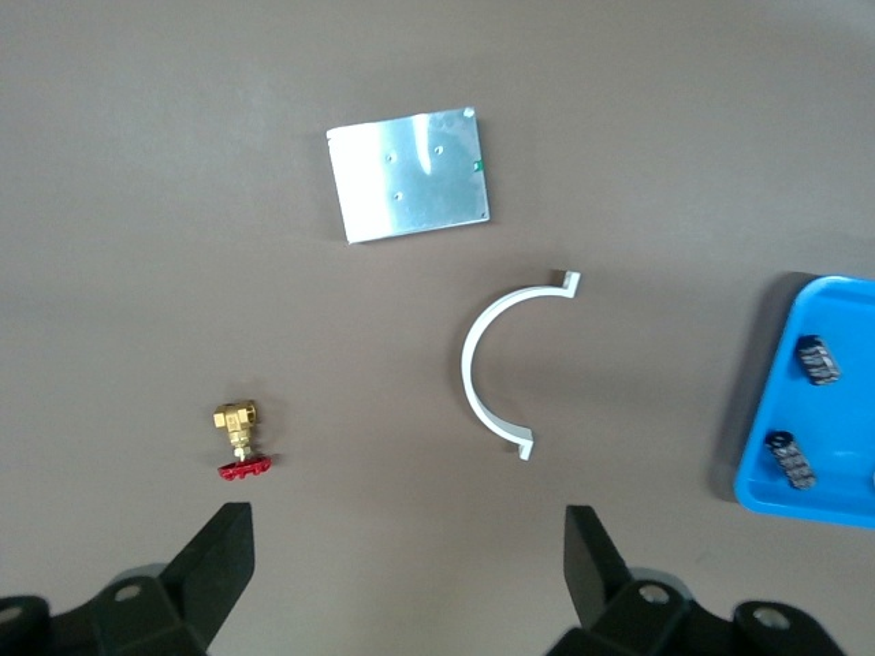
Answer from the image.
On the wrist cam picture, the silver metal plate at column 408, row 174 is away from where the fingers aim, vertically, by 17.6 cm up.
The lateral shift required before the jaws line up with the silver metal plate is 2.0 cm to the left.
Depth-wise, along the approach, the silver metal plate lies in front of the fingers by 32.2 cm.
